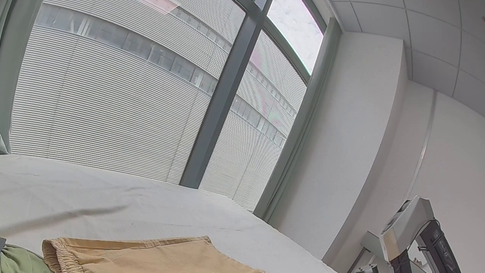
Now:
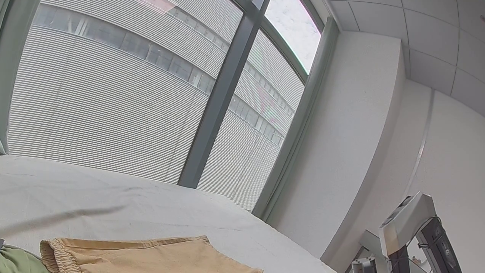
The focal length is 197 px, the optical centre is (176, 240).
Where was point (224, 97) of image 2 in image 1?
[226, 97]
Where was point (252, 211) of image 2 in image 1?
[254, 212]
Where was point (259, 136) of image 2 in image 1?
[261, 137]
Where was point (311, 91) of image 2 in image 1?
[314, 92]
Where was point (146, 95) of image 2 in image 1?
[149, 95]
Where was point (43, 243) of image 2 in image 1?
[45, 243]
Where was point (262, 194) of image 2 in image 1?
[264, 195]
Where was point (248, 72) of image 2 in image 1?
[251, 73]
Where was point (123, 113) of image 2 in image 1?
[125, 113]
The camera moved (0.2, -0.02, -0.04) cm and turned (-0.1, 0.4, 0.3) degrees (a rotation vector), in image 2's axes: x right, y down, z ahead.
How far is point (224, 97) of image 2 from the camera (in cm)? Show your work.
Match in image 1: (226, 97)
Lens distortion: too large to triangulate
Estimated depth ~ 122.8 cm
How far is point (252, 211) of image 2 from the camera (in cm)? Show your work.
Match in image 1: (254, 212)
Lens distortion: small
Without the rotation = (254, 212) rotated by (0.1, -0.4, -0.3) degrees = (252, 211)
Shift in x = 252 - 252 = 0 px, too small to triangulate
Estimated depth ~ 207.0 cm
